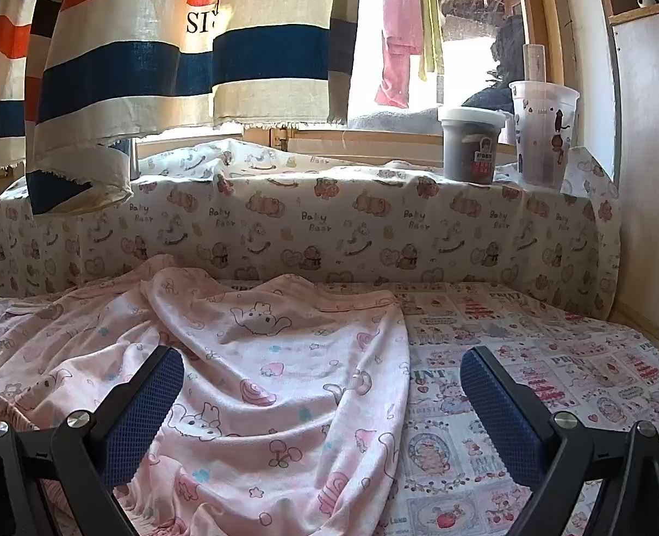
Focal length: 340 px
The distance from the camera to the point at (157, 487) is 135 mm.
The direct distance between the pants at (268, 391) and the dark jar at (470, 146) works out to 412 mm.
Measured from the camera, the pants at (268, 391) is 239 mm away.
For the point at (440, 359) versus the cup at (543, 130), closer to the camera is the point at (440, 359).
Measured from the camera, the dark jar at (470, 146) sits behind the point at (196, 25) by 106 mm.
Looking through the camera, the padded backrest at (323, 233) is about 424 mm away.
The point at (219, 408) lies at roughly 214 mm from the camera.
